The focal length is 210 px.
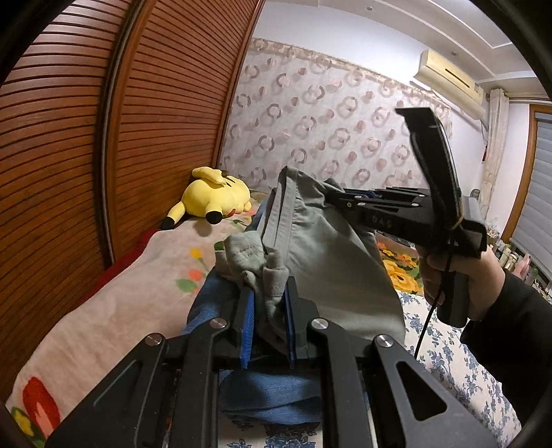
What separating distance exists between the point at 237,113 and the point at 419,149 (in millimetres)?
2022

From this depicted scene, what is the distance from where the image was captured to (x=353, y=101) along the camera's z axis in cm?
152.8

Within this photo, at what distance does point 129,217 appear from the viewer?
0.535 metres

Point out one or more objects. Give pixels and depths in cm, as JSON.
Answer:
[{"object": "bed", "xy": [114, 303], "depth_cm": 39.2}]

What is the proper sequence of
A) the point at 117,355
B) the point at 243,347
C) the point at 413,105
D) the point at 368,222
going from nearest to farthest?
1. the point at 243,347
2. the point at 368,222
3. the point at 117,355
4. the point at 413,105

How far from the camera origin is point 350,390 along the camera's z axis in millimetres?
43

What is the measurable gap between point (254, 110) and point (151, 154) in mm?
1492

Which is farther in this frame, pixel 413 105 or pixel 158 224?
pixel 413 105

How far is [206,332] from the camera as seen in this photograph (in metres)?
0.069

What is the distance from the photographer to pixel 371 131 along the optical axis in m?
1.603

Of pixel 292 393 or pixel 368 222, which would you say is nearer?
pixel 292 393

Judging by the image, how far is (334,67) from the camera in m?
1.427

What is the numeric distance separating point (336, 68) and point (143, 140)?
179.3cm

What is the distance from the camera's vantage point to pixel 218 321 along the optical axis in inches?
3.03

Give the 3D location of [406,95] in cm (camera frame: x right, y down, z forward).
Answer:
(125.3, -124.6, 135.9)

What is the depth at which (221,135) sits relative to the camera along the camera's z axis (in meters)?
0.983

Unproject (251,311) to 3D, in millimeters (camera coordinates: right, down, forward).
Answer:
(-8, 36, 91)

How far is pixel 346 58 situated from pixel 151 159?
189.3cm
